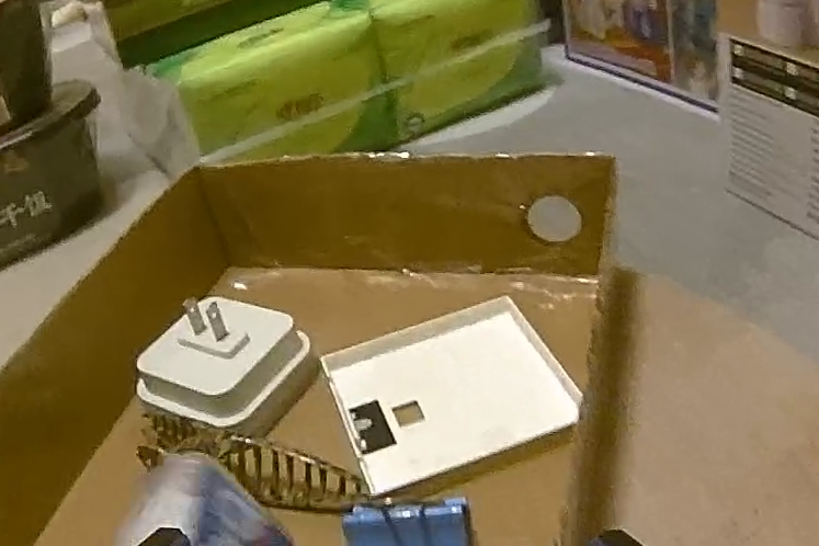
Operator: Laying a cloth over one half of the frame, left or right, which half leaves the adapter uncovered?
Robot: Right.
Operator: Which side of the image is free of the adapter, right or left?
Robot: Right.
